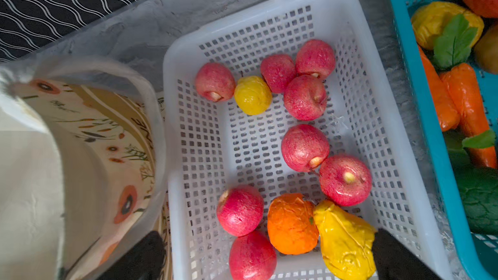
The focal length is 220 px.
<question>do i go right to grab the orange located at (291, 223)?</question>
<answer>Yes.</answer>
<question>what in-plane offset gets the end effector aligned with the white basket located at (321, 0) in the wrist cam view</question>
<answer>Right: 2.7 inches and up: 3.6 inches.</answer>
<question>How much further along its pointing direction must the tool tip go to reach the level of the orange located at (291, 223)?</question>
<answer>Approximately 4.4 inches.</answer>
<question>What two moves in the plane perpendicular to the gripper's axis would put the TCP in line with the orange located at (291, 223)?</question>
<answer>Right: 1.1 inches and down: 4.9 inches.</answer>
